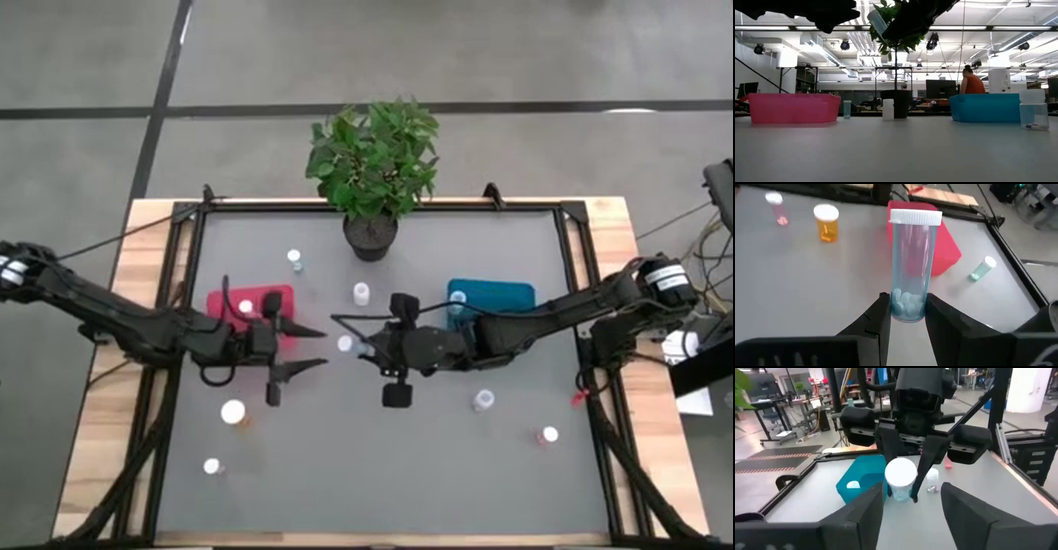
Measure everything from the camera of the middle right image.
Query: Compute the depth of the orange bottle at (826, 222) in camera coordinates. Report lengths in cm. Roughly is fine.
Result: 32 cm
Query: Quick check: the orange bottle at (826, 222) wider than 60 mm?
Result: No
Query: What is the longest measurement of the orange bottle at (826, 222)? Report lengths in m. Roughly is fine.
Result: 0.08 m
